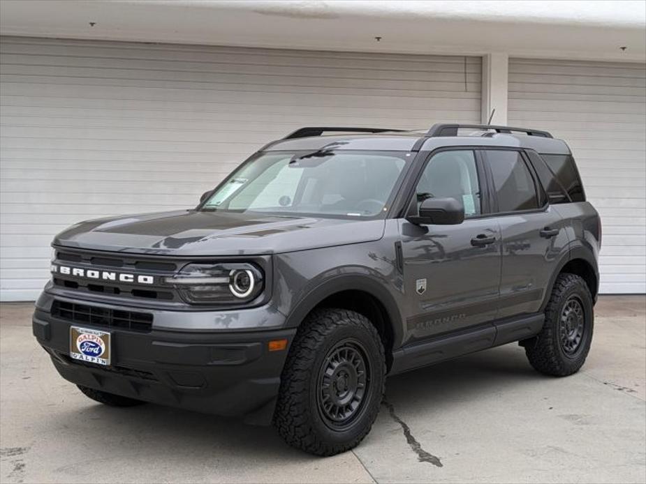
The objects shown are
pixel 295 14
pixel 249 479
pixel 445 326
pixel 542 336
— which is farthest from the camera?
pixel 295 14

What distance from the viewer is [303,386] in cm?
410

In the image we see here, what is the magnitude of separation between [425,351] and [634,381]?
2.46 m

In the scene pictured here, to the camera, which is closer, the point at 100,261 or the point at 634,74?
the point at 100,261

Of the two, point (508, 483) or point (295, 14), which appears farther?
point (295, 14)

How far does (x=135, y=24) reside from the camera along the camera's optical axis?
30.1 feet

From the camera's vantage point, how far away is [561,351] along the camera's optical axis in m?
6.25

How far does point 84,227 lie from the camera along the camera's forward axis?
4.68 m

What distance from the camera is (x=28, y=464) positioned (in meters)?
4.30

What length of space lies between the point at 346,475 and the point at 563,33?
739cm

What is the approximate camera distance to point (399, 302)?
466 centimetres

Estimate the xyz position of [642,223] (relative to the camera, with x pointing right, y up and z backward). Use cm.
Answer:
(482, 28, -1123)

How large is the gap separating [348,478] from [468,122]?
24.4 ft

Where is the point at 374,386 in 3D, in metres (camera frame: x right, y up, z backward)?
(0.32, -0.88, -4.55)

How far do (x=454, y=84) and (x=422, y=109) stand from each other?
0.61m

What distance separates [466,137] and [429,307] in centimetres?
148

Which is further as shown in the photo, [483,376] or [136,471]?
[483,376]

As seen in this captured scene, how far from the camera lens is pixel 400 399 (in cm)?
563

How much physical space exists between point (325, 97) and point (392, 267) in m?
6.01

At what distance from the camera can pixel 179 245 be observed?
4027 millimetres

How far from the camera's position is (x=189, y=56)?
9.81m

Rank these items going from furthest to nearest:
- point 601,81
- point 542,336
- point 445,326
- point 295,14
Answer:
1. point 601,81
2. point 295,14
3. point 542,336
4. point 445,326

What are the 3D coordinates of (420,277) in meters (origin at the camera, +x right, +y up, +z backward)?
(0.63, -0.23, -4.81)
